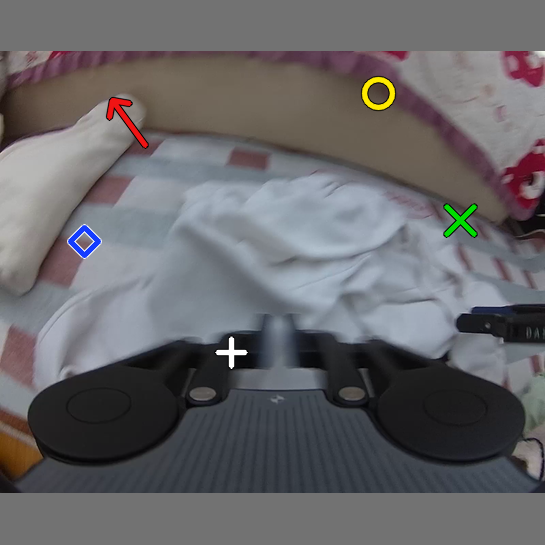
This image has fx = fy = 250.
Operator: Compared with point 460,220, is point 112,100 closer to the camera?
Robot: Yes.
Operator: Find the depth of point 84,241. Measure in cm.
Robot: 23.4
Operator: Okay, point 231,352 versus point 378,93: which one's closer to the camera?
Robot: point 231,352
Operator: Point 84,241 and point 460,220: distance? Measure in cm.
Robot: 73.5
